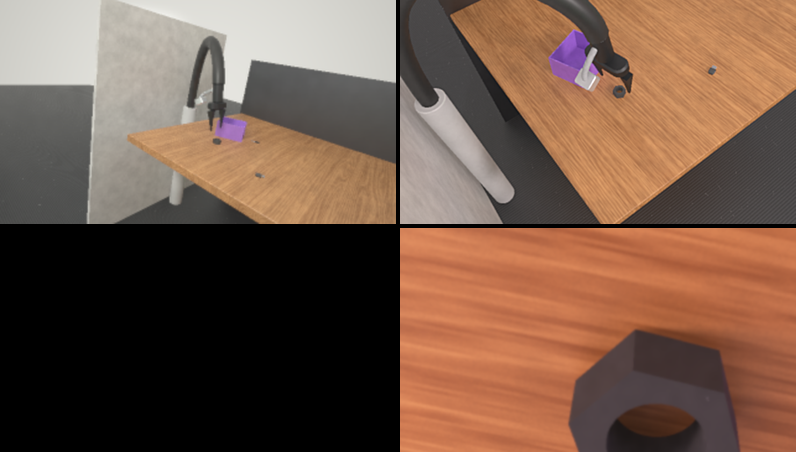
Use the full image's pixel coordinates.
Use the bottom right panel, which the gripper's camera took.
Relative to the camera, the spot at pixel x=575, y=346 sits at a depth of 175 mm.
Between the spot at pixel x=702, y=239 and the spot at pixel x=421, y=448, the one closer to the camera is the spot at pixel x=702, y=239.
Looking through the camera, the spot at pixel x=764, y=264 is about 163 mm away.
